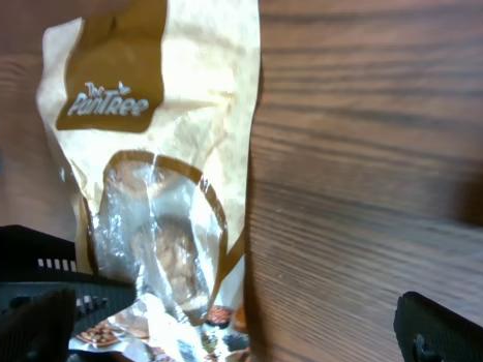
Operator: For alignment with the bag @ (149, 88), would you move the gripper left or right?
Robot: Left.
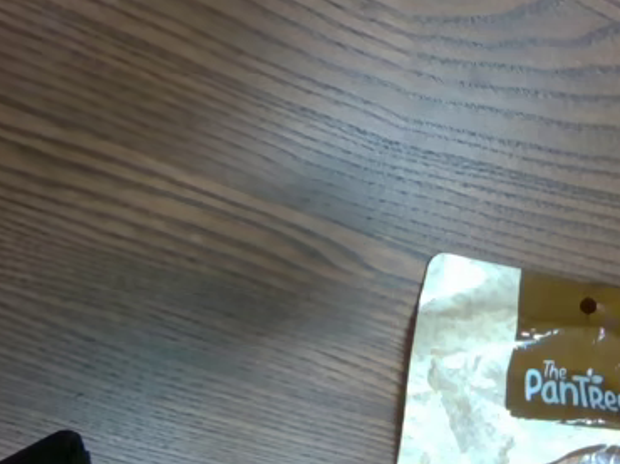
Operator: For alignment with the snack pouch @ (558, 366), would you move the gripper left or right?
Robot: Right.
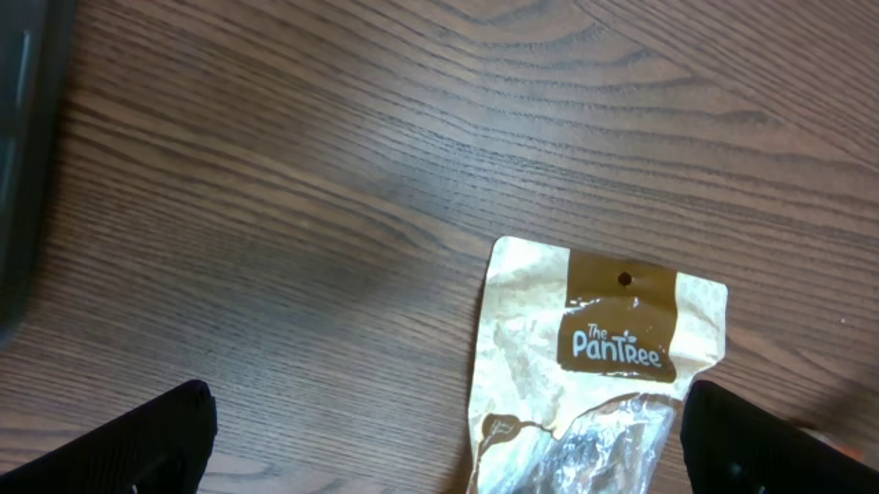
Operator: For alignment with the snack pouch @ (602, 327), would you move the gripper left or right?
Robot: Right.
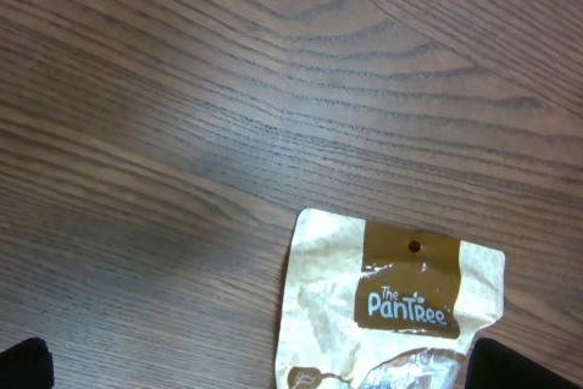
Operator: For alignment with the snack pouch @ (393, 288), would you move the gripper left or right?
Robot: Right.
